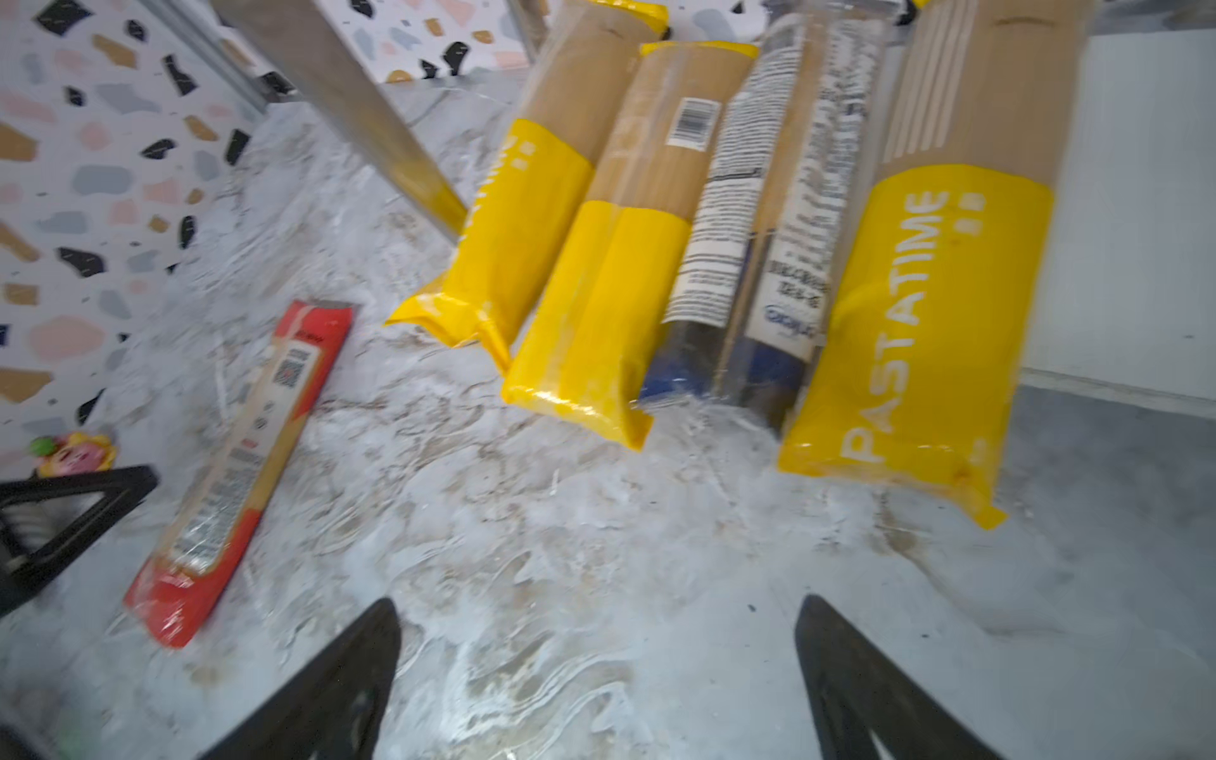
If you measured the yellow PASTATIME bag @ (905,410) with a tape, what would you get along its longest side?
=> 5.7 inches
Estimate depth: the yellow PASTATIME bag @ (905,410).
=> 6.7 inches
